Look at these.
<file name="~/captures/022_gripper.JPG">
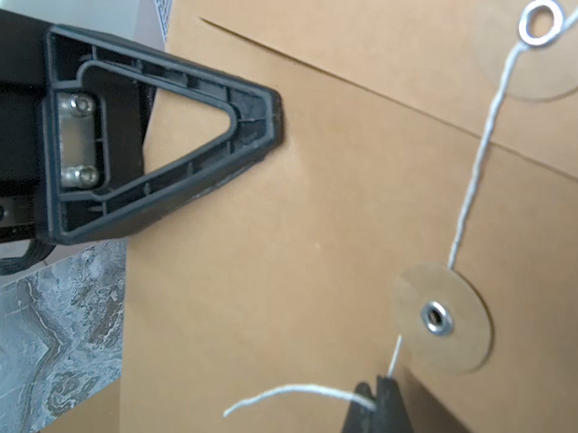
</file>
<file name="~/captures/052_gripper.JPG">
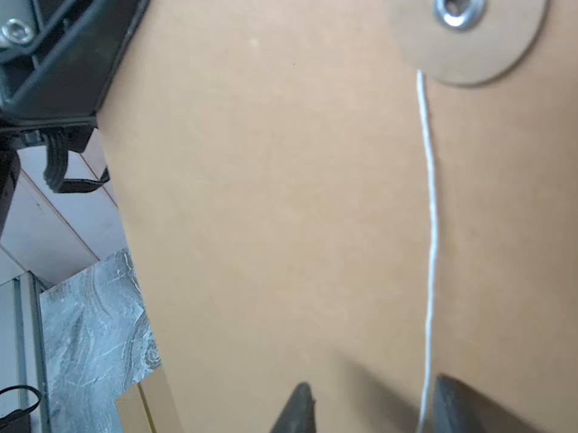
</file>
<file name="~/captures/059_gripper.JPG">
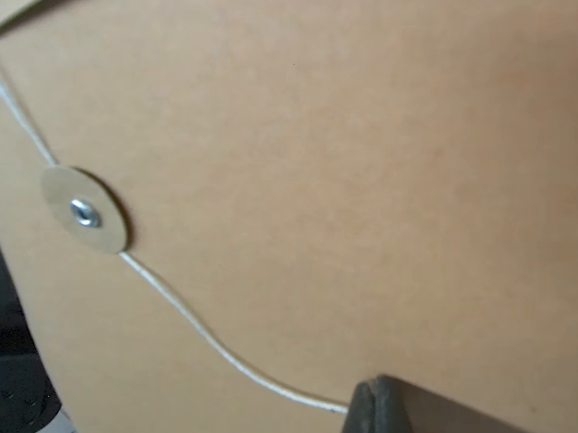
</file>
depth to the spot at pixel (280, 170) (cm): 8
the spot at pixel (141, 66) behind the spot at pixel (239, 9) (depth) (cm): 2
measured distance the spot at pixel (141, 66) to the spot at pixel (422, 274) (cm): 7
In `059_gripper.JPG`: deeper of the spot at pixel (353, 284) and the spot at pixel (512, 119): spot at pixel (353, 284)
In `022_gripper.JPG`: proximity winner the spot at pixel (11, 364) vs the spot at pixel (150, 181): spot at pixel (150, 181)
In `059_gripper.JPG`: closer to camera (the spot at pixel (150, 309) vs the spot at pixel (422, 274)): spot at pixel (422, 274)
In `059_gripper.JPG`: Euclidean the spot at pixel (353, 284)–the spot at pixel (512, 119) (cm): 5
